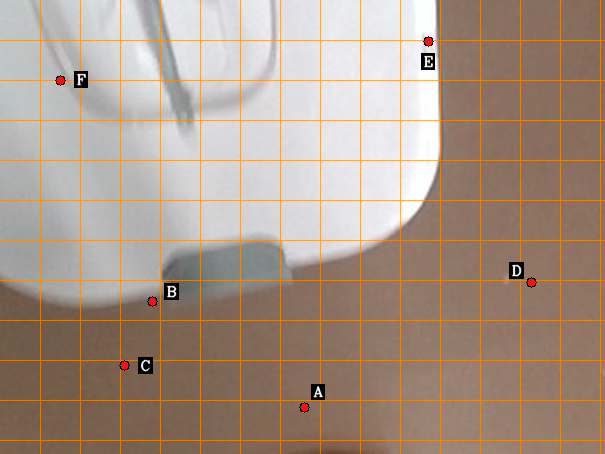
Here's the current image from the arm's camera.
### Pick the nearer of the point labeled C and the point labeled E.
the point labeled E

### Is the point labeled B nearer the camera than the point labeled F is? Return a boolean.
false

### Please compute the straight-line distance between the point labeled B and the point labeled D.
297mm

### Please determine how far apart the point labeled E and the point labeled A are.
422mm

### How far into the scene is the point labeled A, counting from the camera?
752mm

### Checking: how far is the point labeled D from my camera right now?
703mm

